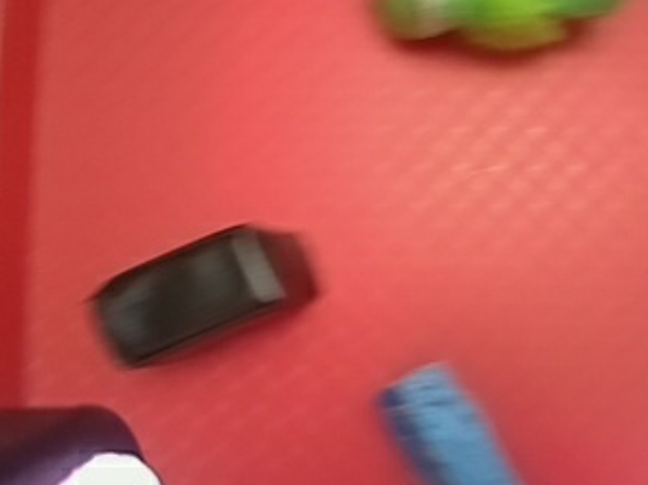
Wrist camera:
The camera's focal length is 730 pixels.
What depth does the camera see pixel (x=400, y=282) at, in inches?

8.9 inches

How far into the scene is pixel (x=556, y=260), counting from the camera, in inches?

8.7 inches

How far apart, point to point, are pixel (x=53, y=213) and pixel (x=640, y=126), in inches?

7.5 inches

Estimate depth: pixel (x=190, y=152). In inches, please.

9.3 inches

